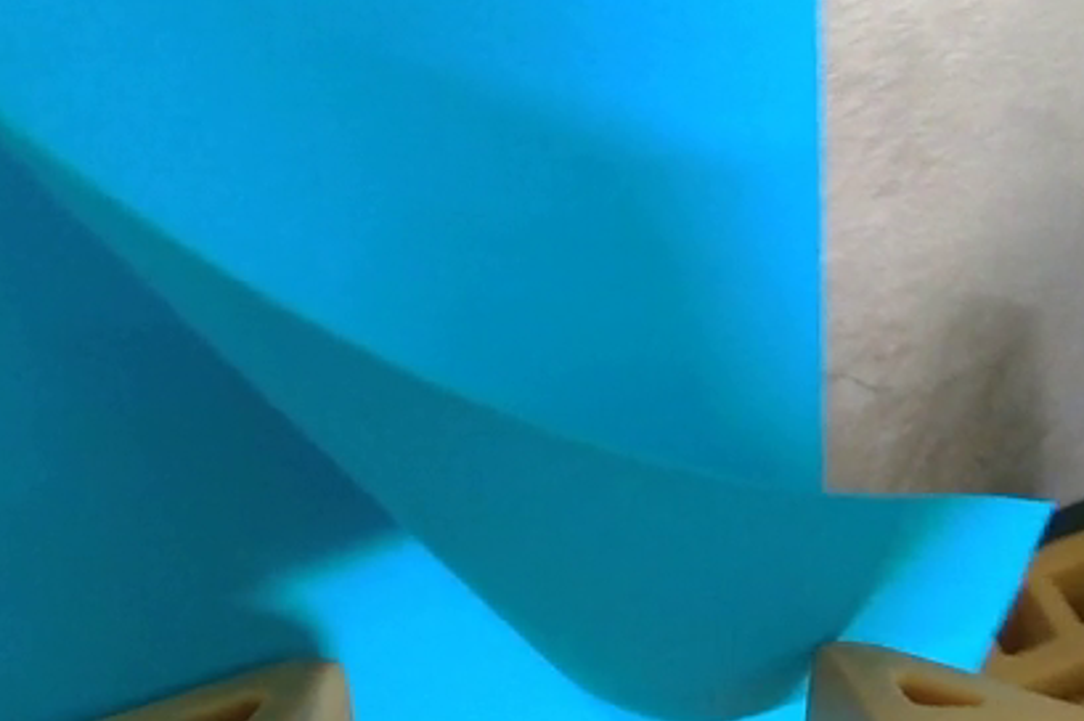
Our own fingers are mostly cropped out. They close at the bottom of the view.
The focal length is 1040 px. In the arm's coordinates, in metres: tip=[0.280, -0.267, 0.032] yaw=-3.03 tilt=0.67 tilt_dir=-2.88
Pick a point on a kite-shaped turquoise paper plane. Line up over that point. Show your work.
Kite-shaped turquoise paper plane: at (274, 202)
Spot straight below the gripper: (542, 669)
Error right in the picture: about -0.018 m
Error up in the picture: about 0.045 m
Picture right, in the arm's axes = (cos(yaw), sin(yaw)) = (cos(-3.03), sin(-3.03)) = (-0.994, -0.111)
Picture up, in the arm's axes = (-sin(yaw), cos(yaw)) = (0.111, -0.994)
Move = error right * picture right + error up * picture up = -0.018 * (-0.994, -0.111) + 0.045 * (0.111, -0.994) = (0.023, -0.043) m
New position = tip + move = (0.280, -0.267) + (0.023, -0.043) = (0.303, -0.310) m
Length of the move = sqrt(0.023^2 + (-0.043)^2) = 0.049 m
Lined up already (within 0.02 m)? 0.049 >= 0.02, so no
